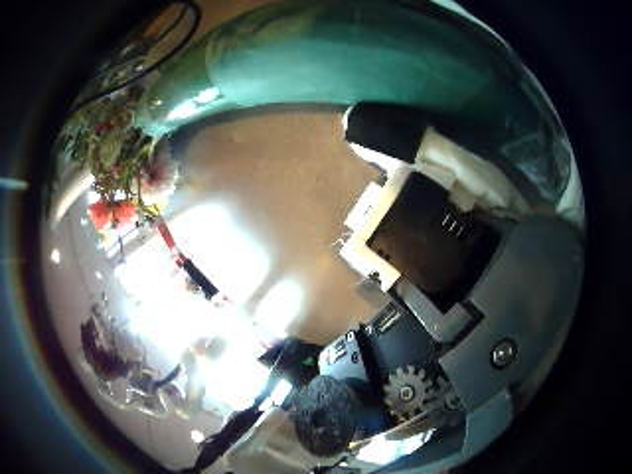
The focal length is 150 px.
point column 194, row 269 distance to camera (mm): 956
